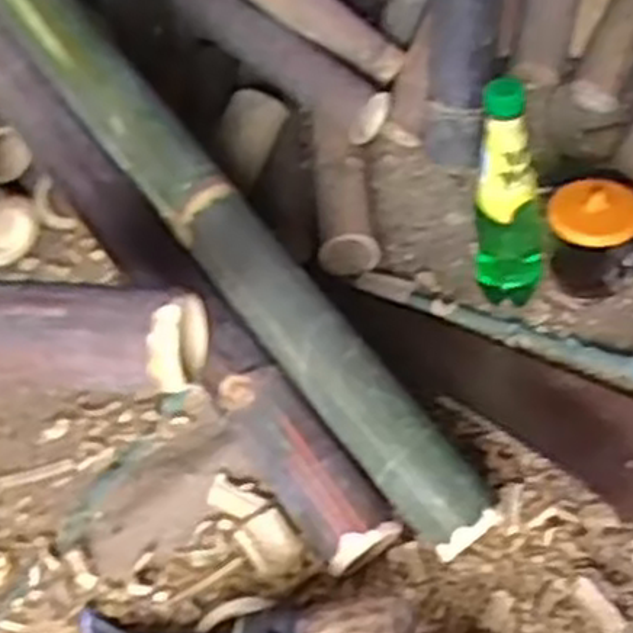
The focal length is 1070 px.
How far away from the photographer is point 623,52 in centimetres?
107.8

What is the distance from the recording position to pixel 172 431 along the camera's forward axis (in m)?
0.872

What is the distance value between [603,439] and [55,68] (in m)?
0.523

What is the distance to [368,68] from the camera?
108.0cm

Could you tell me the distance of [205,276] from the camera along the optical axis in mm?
809

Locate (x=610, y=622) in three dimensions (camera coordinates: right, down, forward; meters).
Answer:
(0.200, 0.208, 0.718)

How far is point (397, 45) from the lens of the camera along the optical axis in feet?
3.553

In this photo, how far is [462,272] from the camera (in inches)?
37.40

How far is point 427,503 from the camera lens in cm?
74.0

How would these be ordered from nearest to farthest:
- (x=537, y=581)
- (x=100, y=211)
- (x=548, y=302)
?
(x=537, y=581) < (x=100, y=211) < (x=548, y=302)

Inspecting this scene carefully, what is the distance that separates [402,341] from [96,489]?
0.894 feet

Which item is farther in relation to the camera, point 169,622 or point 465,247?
point 465,247

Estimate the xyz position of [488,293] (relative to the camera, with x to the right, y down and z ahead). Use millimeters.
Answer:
(151, -20, 929)

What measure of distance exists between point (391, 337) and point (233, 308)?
0.526ft

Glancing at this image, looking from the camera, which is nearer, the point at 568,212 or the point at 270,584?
the point at 270,584

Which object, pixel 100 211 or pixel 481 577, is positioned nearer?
pixel 481 577

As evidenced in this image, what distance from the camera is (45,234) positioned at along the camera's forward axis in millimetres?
1039

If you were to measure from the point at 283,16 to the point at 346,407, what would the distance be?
18.84 inches

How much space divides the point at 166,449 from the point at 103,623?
153 millimetres

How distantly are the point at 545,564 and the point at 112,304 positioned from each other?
35.9 centimetres

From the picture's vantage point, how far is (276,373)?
77.9 cm

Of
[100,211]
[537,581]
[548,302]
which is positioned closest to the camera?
[537,581]

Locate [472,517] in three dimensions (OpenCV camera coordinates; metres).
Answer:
(0.106, 0.136, 0.718)
